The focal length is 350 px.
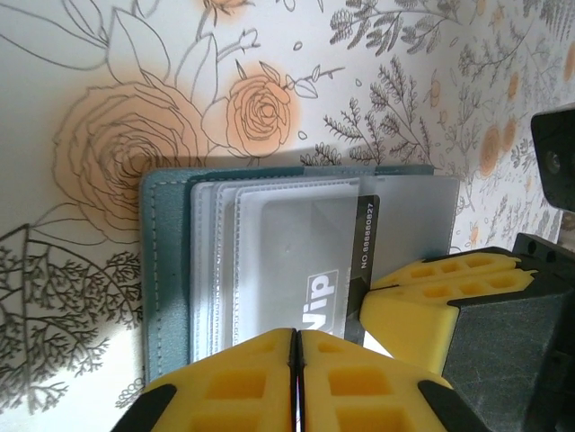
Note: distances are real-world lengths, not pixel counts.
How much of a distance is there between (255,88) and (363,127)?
6.0cm

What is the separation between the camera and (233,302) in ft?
0.361

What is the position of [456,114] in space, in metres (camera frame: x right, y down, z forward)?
(0.102, -0.062, 0.213)

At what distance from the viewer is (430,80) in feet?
0.601

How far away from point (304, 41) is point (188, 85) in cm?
4.7

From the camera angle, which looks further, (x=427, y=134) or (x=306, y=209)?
(x=427, y=134)

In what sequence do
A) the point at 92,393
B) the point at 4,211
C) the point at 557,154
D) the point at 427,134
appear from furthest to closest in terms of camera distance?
1. the point at 427,134
2. the point at 557,154
3. the point at 92,393
4. the point at 4,211

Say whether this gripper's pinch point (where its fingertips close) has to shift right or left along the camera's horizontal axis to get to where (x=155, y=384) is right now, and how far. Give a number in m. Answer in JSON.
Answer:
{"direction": "left", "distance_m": 0.027}

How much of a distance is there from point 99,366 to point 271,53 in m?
0.106

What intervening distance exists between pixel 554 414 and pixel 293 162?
131 millimetres

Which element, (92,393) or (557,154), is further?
(557,154)

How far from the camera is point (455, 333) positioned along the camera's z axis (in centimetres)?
12.0

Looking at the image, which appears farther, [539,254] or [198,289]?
[539,254]

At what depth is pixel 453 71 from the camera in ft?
0.650

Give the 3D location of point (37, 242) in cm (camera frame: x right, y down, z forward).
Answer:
(-5.8, 0.6, 7.9)

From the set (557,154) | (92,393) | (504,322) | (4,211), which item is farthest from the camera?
(557,154)

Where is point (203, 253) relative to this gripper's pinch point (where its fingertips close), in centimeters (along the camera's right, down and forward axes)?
(-2.7, -2.4, 0.8)

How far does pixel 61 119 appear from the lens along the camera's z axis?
7.8cm

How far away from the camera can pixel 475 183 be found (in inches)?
10.14

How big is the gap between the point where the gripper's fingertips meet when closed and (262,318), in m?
0.027

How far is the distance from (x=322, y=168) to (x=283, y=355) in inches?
3.18

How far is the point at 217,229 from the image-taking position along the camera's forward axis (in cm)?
10.2

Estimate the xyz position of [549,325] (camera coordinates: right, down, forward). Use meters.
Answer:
(0.088, 0.037, 0.118)

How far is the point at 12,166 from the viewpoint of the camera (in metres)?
0.073

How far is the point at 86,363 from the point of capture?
93 mm

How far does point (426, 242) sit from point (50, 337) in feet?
0.511

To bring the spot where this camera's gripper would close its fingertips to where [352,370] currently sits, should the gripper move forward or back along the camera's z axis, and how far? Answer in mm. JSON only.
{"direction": "back", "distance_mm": 23}
